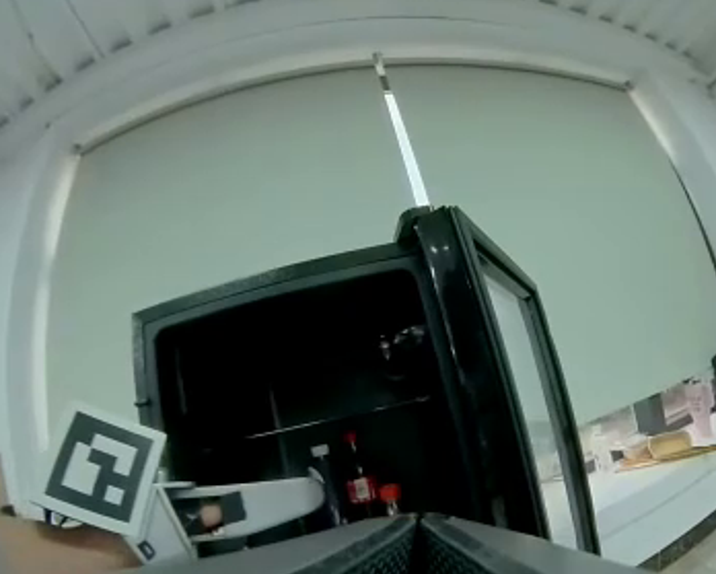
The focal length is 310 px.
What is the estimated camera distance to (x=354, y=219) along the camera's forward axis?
1.222 meters

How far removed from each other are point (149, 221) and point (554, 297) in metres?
1.720

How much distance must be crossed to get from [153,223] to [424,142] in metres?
1.210

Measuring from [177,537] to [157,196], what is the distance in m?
1.561

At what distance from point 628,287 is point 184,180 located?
6.636ft

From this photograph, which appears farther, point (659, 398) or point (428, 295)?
point (659, 398)

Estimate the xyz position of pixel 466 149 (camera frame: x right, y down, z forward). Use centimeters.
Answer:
(45.4, -63.2, 131.8)

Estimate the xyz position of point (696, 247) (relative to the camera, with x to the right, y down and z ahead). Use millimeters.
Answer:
(1830, -343, 1135)

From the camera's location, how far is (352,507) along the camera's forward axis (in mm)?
469

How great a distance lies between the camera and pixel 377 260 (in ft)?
1.136

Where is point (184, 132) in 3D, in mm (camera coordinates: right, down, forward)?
(-868, -780, 1476)

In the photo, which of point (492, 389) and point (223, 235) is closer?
point (492, 389)

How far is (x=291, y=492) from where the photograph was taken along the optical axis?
203 mm

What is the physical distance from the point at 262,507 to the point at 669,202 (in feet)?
7.178

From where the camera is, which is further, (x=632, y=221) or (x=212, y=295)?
(x=632, y=221)

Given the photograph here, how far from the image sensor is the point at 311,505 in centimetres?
20.1

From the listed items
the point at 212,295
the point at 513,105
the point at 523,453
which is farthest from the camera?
the point at 513,105

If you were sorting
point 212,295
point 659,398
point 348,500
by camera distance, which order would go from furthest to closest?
point 659,398, point 348,500, point 212,295

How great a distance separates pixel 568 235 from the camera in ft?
3.778

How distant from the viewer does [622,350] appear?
960 millimetres

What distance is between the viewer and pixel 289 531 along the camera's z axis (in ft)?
1.543

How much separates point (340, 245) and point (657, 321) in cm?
142.6

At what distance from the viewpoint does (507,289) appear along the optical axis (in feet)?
1.482
